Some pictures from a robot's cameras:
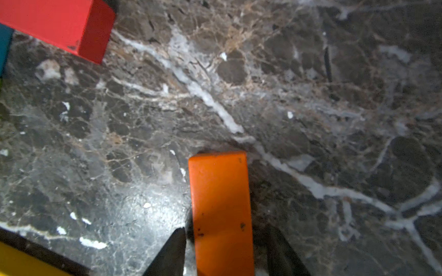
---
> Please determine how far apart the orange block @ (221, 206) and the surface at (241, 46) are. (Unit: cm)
~7.8 cm.
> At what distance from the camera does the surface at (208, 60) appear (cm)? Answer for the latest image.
~9.5 cm.
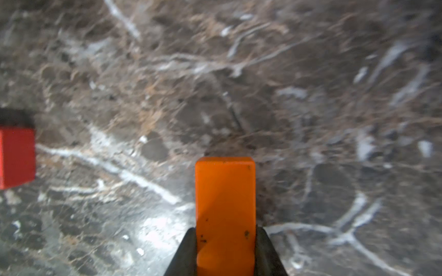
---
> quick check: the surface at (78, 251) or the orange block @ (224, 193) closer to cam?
The orange block @ (224, 193).
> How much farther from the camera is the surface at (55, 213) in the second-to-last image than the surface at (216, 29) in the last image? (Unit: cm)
2.0 cm.
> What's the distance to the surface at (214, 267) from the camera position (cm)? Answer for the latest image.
~8.2 cm.
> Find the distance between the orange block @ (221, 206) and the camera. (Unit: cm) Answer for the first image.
~8.4 cm.
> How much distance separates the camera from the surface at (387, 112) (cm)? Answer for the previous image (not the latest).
~8.6 cm.
